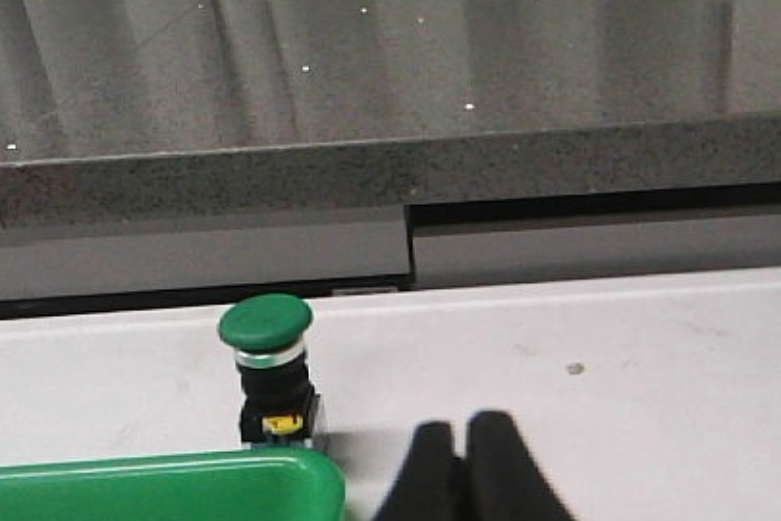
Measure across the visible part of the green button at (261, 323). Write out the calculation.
True span ≈ 3.6 cm
Edge pixels: (221, 334), (309, 312)
Apparent span = √((309 − 221)² + (334 − 312)²) = 91 px
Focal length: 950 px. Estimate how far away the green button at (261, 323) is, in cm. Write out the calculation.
Distance from the camera = focal length × true span / apparent span = 950 × 3.6 / 91 = 37.6 cm
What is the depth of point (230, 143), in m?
0.53
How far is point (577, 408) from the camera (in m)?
0.45
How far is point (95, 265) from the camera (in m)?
0.56
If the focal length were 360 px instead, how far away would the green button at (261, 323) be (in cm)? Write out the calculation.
Distance from the camera = focal length × true span / apparent span = 360 × 3.6 / 91 = 14.2 cm
